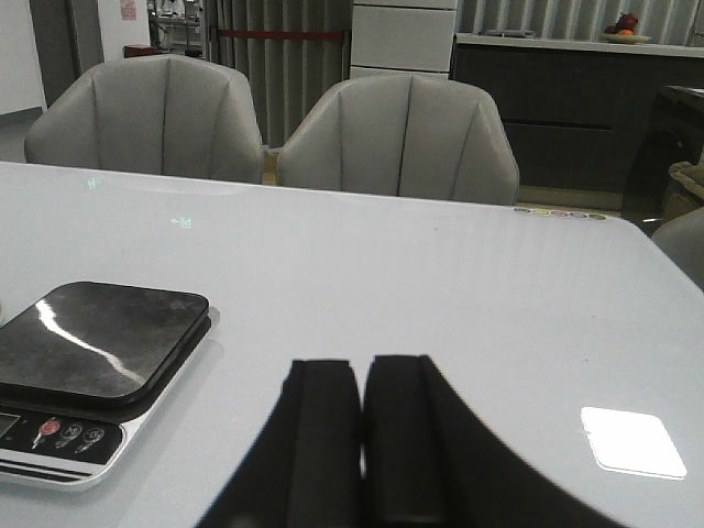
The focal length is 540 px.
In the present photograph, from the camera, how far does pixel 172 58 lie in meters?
1.196

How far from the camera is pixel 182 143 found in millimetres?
1184

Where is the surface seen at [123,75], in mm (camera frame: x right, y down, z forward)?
(-482, -376, 1168)

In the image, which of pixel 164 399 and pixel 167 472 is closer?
pixel 167 472

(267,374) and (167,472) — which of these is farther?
(267,374)

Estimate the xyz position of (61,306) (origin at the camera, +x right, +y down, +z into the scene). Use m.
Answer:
(-0.231, 0.044, 0.438)

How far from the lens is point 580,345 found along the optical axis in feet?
1.623

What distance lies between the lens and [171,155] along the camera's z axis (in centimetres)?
119.9

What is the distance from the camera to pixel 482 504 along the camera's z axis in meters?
0.076

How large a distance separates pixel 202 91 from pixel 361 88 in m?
0.337

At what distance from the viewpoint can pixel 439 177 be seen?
111.6 centimetres

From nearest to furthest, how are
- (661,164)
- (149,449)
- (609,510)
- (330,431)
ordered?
1. (330,431)
2. (609,510)
3. (149,449)
4. (661,164)

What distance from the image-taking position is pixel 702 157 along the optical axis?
159.5cm

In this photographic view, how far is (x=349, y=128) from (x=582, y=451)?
878 millimetres

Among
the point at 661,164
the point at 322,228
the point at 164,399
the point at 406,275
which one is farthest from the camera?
the point at 661,164

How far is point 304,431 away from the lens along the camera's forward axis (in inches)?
3.94

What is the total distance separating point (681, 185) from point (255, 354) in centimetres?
149.0

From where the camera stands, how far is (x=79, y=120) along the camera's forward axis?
1.137 meters

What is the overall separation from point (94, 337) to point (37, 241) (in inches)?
12.38

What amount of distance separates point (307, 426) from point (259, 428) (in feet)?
0.951

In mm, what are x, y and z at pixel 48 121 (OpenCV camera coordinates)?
(-606, -262, 1105)

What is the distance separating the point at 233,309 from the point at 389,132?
2.381 ft

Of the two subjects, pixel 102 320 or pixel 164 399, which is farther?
pixel 102 320
